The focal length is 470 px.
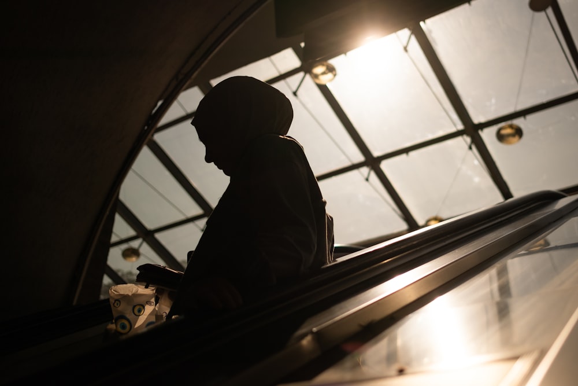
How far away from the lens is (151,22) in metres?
5.26

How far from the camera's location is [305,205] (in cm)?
180

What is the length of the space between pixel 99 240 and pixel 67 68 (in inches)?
137

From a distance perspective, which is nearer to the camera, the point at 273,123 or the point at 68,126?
the point at 273,123

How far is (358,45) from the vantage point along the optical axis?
22.6 feet

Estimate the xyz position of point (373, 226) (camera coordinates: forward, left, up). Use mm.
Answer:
(12227, -2190, -873)

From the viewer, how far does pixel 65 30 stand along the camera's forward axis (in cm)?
453

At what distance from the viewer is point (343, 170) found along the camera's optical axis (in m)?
11.3

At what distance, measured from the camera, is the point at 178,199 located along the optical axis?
12.6 metres

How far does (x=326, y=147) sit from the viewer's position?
1115cm

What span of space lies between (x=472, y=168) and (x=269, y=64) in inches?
204

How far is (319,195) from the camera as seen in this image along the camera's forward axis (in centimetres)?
203

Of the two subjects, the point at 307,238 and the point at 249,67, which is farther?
the point at 249,67

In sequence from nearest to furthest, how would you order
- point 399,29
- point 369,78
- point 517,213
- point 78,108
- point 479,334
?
point 479,334 < point 517,213 < point 78,108 < point 399,29 < point 369,78

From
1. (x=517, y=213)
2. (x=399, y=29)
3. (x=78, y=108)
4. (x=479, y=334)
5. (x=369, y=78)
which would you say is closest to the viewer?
(x=479, y=334)

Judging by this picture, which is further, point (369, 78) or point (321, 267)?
point (369, 78)

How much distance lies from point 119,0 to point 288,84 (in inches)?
234

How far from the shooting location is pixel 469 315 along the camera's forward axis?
4.45 ft

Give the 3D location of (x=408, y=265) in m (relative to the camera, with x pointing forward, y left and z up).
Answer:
(2.02, -0.52, -0.31)

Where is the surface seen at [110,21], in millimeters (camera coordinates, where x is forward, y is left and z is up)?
(4848, 1841, 1772)

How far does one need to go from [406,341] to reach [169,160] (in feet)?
36.9

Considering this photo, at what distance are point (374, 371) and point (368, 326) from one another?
1.09 feet

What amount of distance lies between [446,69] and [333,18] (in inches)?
179
